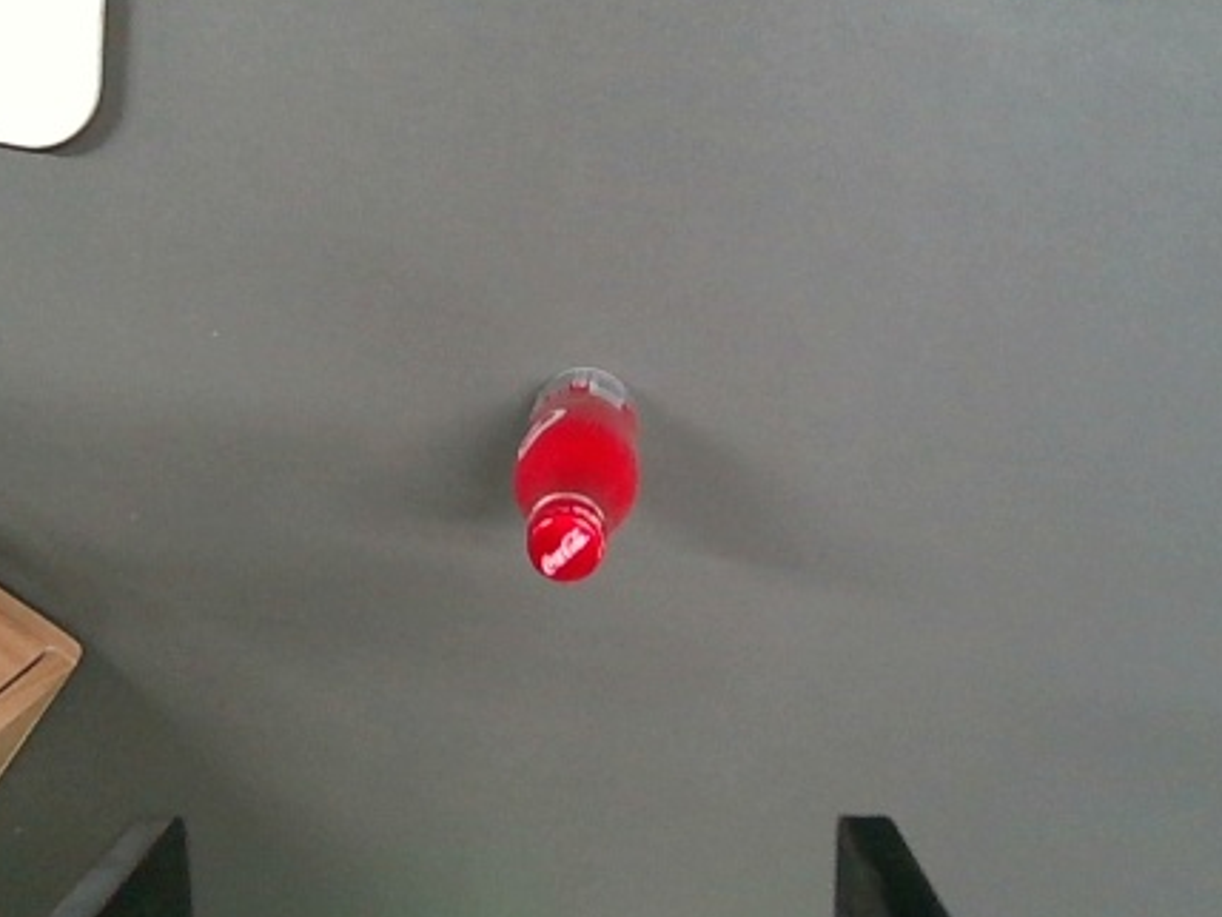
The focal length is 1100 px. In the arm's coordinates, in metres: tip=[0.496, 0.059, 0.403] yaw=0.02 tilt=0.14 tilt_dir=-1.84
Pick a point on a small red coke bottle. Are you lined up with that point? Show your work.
Small red coke bottle: pixel (576, 454)
Where the gripper would land: (585, 355)
Error right in the picture ≈ 0.000 m
Error up in the picture ≈ -0.017 m
Picture right, in the arm's axes = (cos(yaw), sin(yaw)) = (cos(0.02), sin(0.02)) = (1.000, 0.020)
Picture up, in the arm's axes = (-sin(yaw), cos(yaw)) = (-0.020, 1.000)
Move = error right * picture right + error up * picture up = 0.000 * (1.000, 0.020) + (-0.017) * (-0.020, 1.000) = (0.000, -0.017) m
Goal = tip + move = (0.496, 0.059) + (0.000, -0.017) = (0.496, 0.042) m
Distance to move = sqrt(0.000^2 + (-0.017)^2) = 0.017 m
Lined up (within 0.02 m)? 0.017 < 0.02, so yes
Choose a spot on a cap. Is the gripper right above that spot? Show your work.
Cap: pixel (565, 533)
Where the gripper would land: (585, 355)
Error right in the picture ≈ -0.003 m
Error up in the picture ≈ -0.031 m
Picture right, in the arm's axes = (cos(yaw), sin(yaw)) = (cos(0.02), sin(0.02)) = (1.000, 0.020)
Picture up, in the arm's axes = (-sin(yaw), cos(yaw)) = (-0.020, 1.000)
Move = error right * picture right + error up * picture up = -0.003 * (1.000, 0.020) + (-0.031) * (-0.020, 1.000) = (-0.002, -0.031) m
Goal = tip + move = (0.496, 0.059) + (-0.002, -0.031) = (0.494, 0.028) m
Distance to move = sqrt((-0.002)^2 + (-0.031)^2) = 0.031 m
Lined up (within 0.02 m)? 0.031 >= 0.02, so no
